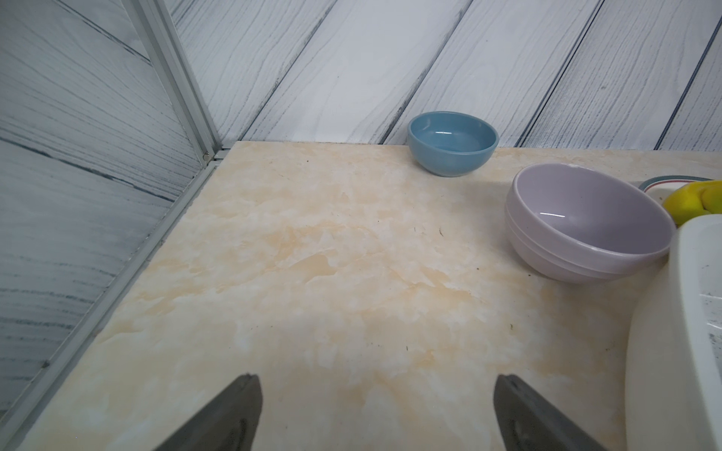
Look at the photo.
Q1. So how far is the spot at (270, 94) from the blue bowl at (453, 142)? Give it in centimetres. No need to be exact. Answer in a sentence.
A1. As the crow flies, the spot at (270, 94) to the blue bowl at (453, 142) is 28 centimetres.

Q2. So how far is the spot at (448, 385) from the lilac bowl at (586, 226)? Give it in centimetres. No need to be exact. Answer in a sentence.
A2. As the crow flies, the spot at (448, 385) to the lilac bowl at (586, 226) is 20 centimetres.

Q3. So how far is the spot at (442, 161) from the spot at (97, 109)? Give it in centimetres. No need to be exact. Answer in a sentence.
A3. As the crow flies, the spot at (442, 161) to the spot at (97, 109) is 39 centimetres.

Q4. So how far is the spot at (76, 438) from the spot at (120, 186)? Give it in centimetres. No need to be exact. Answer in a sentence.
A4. As the crow flies, the spot at (76, 438) to the spot at (120, 186) is 25 centimetres.

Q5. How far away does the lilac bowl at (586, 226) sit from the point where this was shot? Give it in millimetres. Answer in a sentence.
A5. The lilac bowl at (586, 226) is at a depth of 247 millimetres.

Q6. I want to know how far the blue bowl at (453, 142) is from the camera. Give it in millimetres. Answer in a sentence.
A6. The distance between the lens and the blue bowl at (453, 142) is 380 millimetres.

